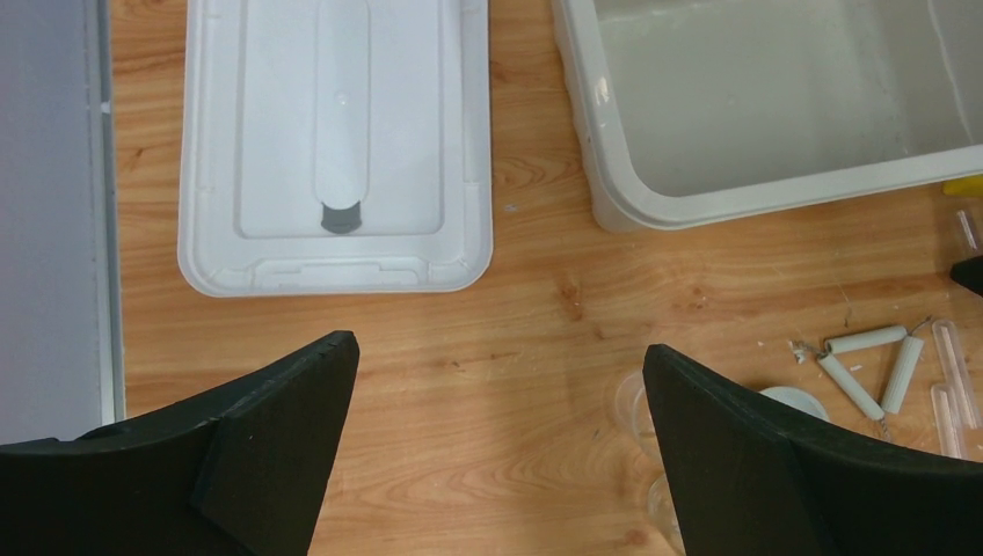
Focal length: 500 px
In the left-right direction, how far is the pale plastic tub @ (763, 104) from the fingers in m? Roughly 0.193 metres to the right for the pale plastic tub @ (763, 104).
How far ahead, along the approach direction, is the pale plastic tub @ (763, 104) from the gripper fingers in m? It's 0.264 metres.
